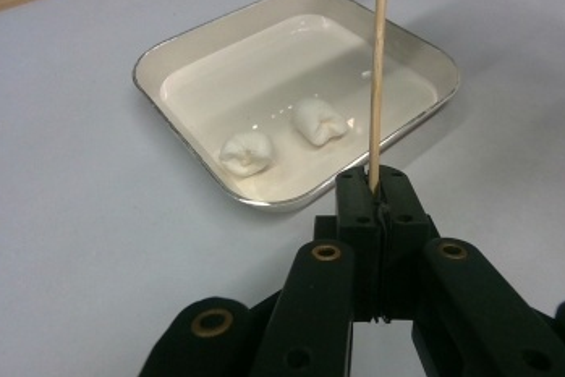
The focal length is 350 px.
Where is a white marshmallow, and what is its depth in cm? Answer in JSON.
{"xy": [319, 123], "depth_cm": 18.4}
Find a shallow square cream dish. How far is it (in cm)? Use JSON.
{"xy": [224, 78], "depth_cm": 22.6}
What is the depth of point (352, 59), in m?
0.236
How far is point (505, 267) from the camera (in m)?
0.154
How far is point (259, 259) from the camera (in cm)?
15.7
